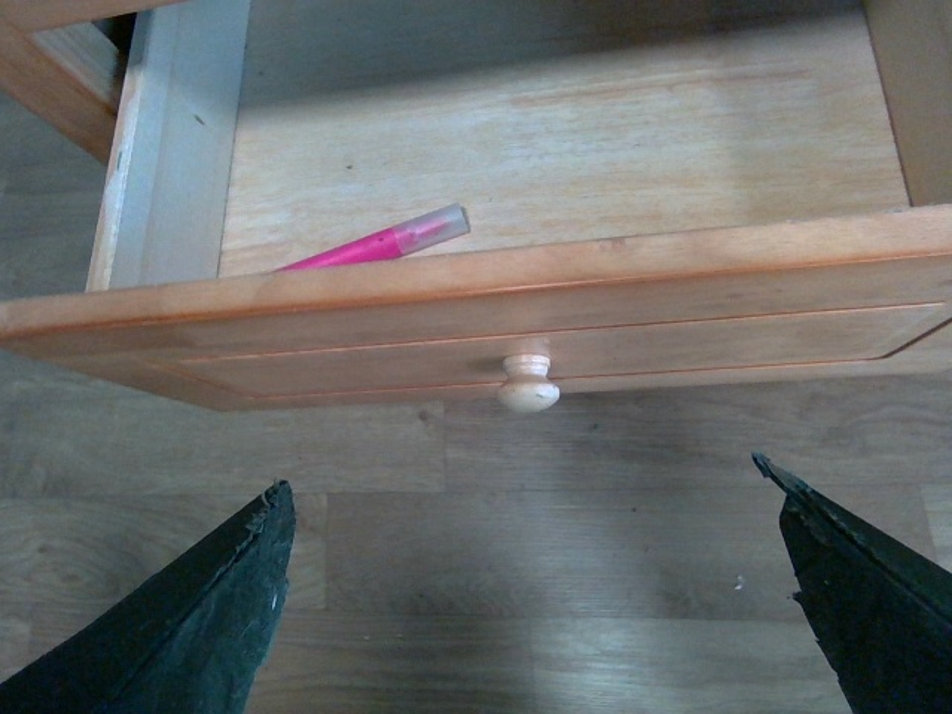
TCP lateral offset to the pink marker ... Left by 2.5 cm.
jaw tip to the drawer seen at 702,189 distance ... 23.4 cm.
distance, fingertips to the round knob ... 12.5 cm.
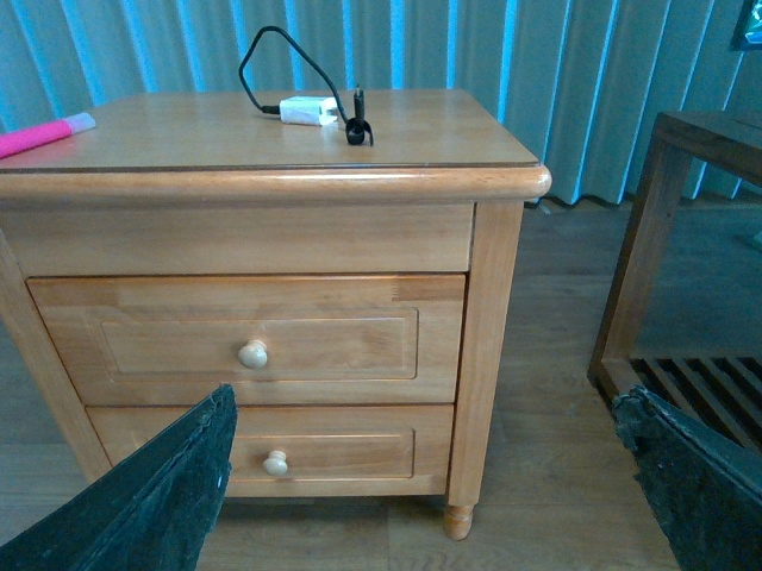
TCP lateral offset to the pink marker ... Left by 30.7 cm.
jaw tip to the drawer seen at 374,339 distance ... 33.2 cm.
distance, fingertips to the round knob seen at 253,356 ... 33.9 cm.
